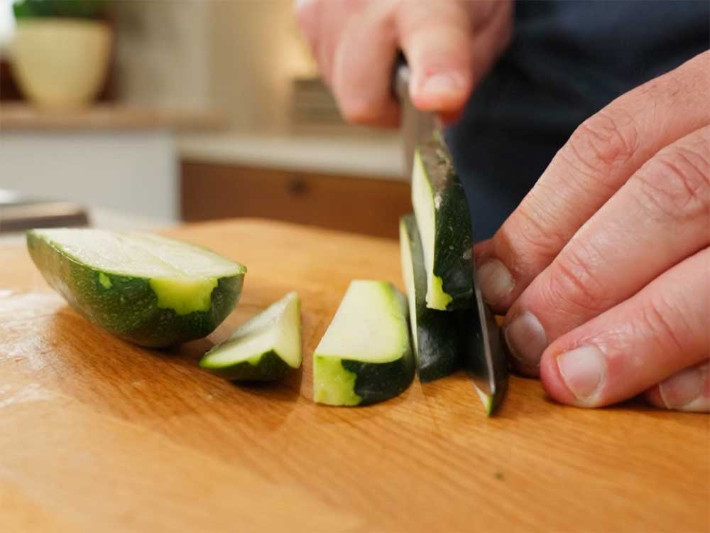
### Where along the depth axis is the zucchini @ (138, 283), counting from the camera (mm)?
462mm.

### camera to the knife distance pls
Measure in mm.
461mm.

### depth of the surface at (603, 363)
Measure in mm.
447mm.

